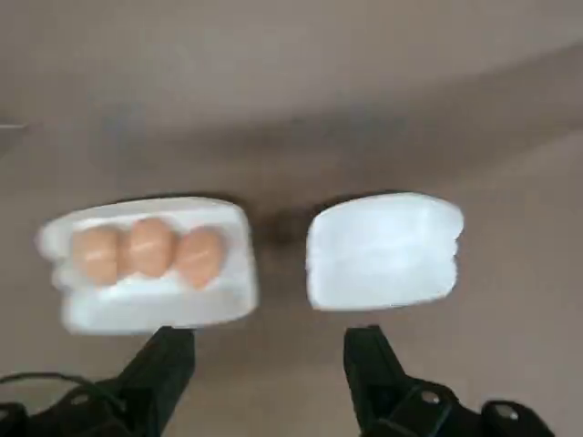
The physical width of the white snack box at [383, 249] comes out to 5.7 inches.
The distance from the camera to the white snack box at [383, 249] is 13.3 inches.
